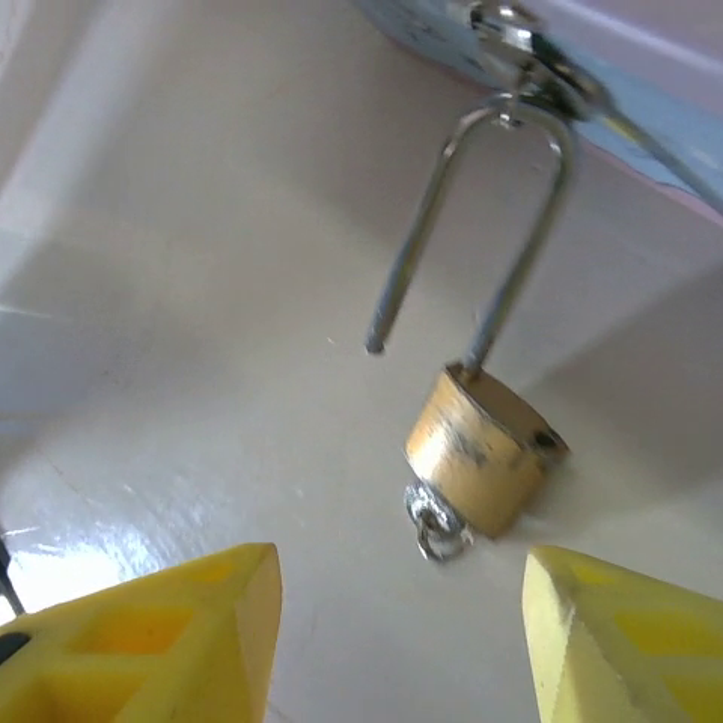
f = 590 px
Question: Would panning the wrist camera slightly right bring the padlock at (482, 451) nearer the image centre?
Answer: Yes

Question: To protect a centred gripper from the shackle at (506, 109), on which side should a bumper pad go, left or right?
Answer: Right

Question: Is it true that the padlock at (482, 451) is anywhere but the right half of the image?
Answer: No

